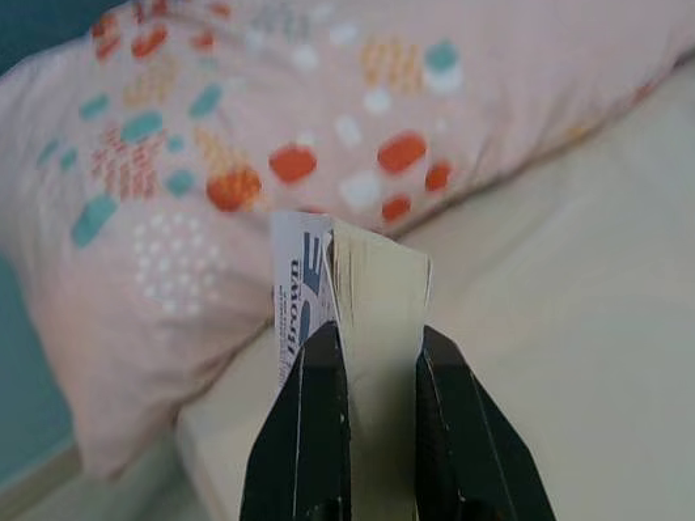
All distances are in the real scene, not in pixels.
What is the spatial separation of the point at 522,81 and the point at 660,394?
25.1 centimetres

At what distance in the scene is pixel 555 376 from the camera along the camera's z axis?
305mm

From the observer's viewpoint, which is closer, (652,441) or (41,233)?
(652,441)

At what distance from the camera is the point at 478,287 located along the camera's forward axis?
0.363 meters

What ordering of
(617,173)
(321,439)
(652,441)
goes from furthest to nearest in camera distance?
(617,173) → (652,441) → (321,439)

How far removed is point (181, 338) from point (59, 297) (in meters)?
0.096

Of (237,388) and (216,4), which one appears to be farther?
(216,4)

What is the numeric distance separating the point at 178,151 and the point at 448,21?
233 mm

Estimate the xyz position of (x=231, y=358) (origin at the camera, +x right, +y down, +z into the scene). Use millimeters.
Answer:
(-83, 69, 380)

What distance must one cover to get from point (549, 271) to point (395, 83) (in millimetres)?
173

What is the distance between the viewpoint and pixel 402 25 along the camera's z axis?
1.391ft

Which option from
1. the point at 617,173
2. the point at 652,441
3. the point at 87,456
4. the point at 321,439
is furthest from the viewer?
the point at 617,173

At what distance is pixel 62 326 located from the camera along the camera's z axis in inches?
14.11

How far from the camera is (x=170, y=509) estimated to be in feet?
2.616

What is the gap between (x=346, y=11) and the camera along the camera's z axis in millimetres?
432

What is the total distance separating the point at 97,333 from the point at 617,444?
30.7cm

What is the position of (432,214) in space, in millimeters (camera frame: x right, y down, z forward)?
(67, -36, 430)

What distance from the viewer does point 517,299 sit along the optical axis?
0.350 m

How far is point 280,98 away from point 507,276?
0.197 metres

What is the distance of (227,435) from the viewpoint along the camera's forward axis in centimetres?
34.0

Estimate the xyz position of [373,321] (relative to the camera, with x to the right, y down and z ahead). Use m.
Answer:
(0.004, 0.010, 0.090)

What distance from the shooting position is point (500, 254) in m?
0.380

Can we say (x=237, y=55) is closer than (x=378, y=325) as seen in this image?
No
